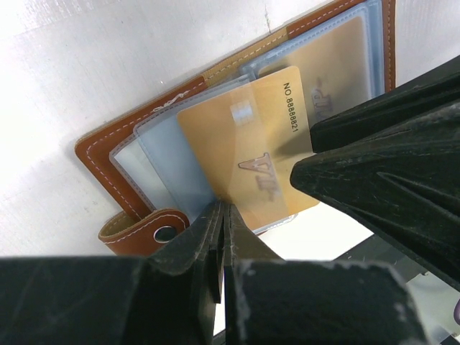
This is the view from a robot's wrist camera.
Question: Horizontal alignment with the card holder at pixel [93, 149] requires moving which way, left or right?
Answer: left

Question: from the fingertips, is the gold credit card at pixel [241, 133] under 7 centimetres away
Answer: Yep.

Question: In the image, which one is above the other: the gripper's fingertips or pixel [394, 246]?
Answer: The gripper's fingertips.

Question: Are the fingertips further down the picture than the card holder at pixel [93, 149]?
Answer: Yep.

